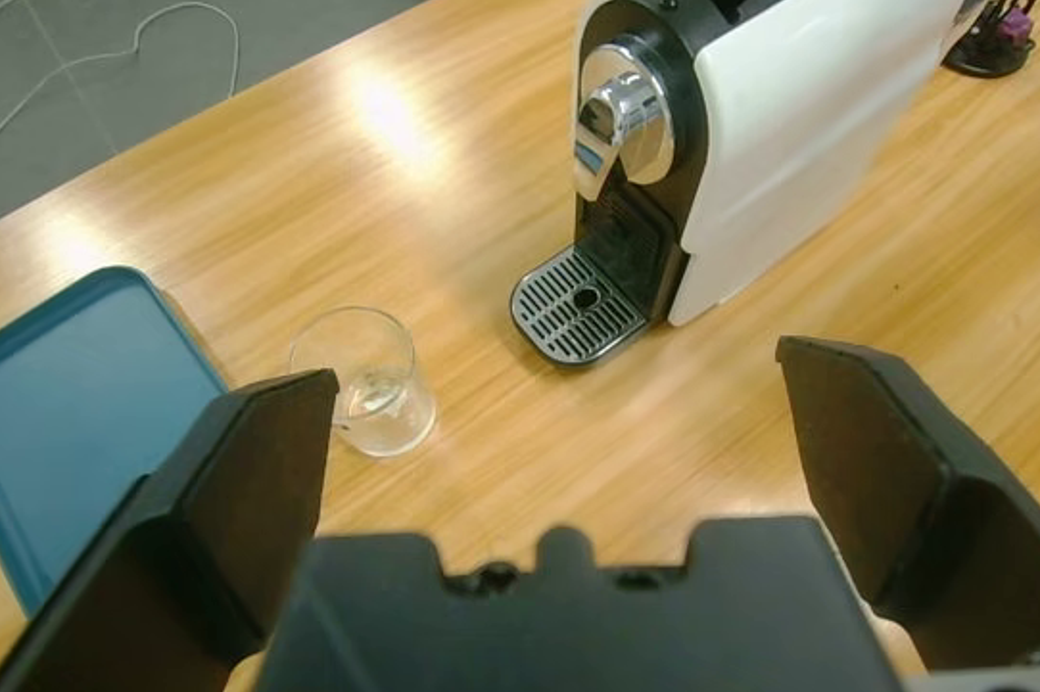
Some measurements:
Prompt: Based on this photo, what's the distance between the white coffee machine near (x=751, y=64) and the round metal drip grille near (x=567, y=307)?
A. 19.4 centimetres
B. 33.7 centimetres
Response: A.

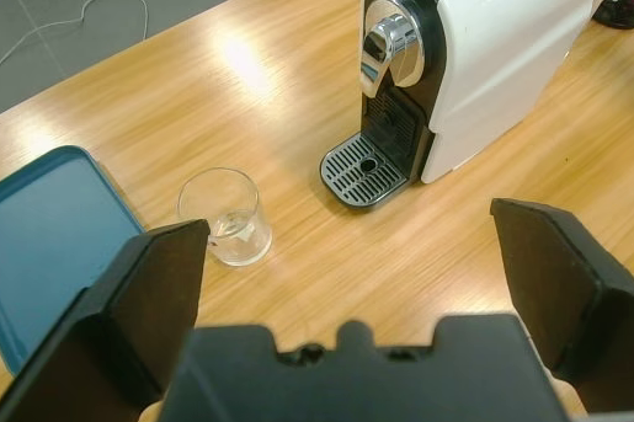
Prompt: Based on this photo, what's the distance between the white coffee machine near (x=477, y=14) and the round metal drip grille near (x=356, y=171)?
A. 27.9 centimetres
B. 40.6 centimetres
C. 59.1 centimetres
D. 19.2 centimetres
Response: D.

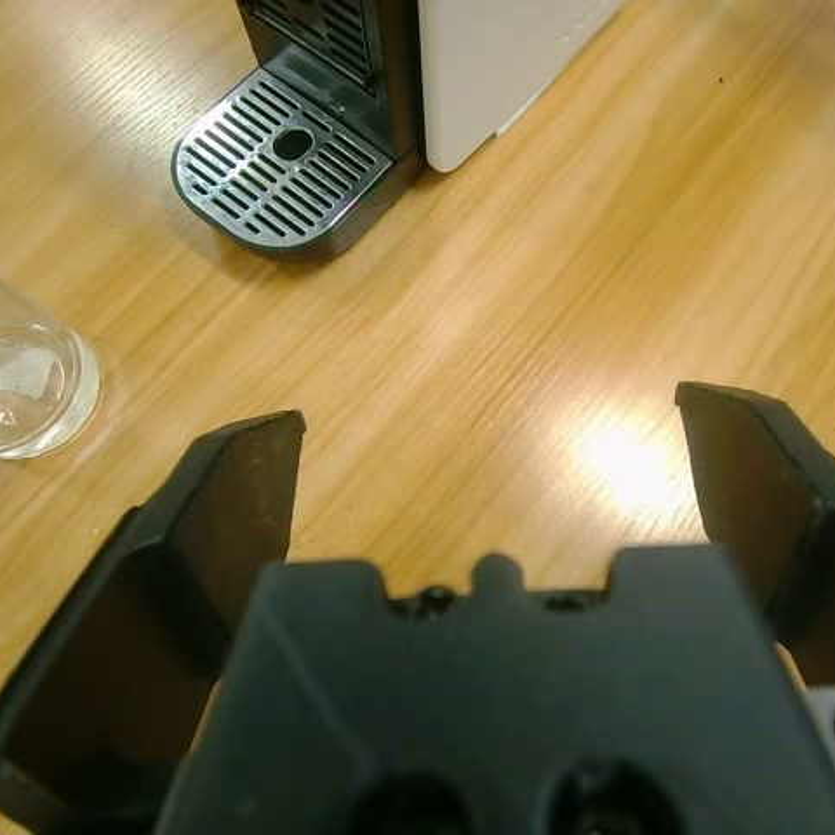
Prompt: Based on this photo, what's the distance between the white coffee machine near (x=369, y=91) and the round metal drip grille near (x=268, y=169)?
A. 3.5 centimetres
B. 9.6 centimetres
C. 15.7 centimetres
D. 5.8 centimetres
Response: D.

